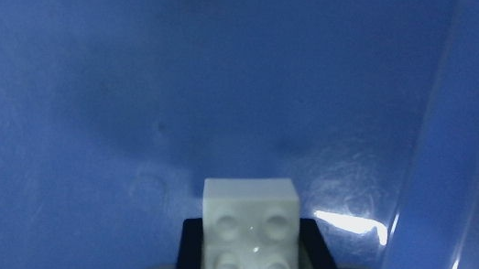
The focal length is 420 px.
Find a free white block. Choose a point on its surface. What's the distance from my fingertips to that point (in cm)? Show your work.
Where the fingertips would meet: at (253, 240), depth ~ 16.0 cm
Free white block: at (251, 214), depth ~ 13.9 cm
Ahead = object depth - fingertip depth = 13.9 - 16.0 = -2.1 cm
Right of the fingertips ~ -0.2 cm
Down from the fingertips ~ -1.6 cm
Distance = sqrt(ahead**2 + right**2 + down**2) = sqrt((-2.1)**2 + (-0.2)**2 + (-1.6)**2) = 2.6 cm
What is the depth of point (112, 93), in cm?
18.8
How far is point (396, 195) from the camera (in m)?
0.188
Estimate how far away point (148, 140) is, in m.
0.189
